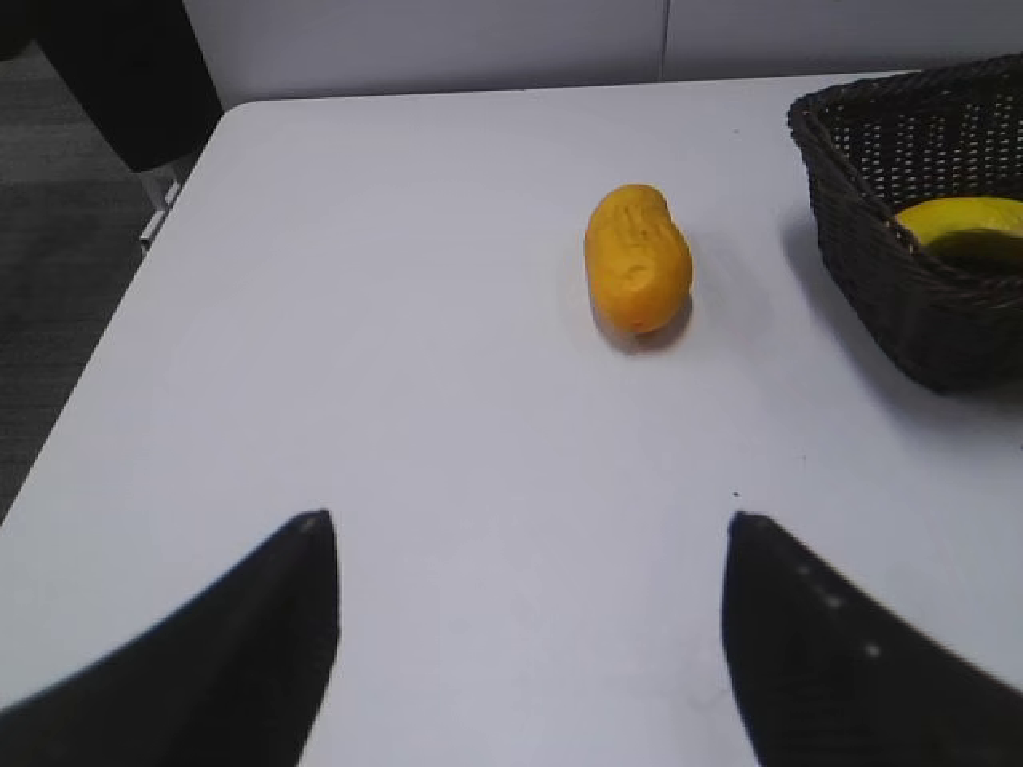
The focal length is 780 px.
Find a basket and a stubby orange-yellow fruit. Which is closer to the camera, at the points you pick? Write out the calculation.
Basket: pixel (895, 288), depth ~ 39.6 cm
Stubby orange-yellow fruit: pixel (638, 261), depth ~ 45.0 cm
Compare the depths: 39.6 < 45.0
Closer to the camera: basket
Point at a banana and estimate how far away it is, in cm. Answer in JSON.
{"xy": [967, 229], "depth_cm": 45.2}
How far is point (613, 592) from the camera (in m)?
0.37
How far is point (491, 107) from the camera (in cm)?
67.4
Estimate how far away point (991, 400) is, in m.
0.42
